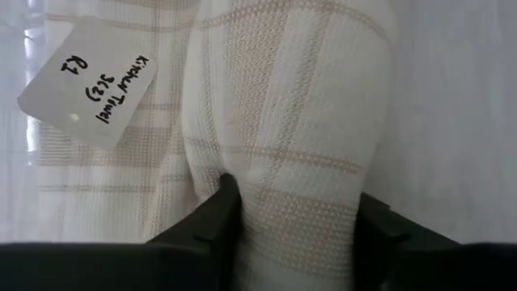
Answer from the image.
Would turning the camera right swing it away from or toward the small tag located at [83, 93]?
Away from
Pulling the small tag located at [83, 93] to centre it in the picture: is the leading edge its right or left side?
Right
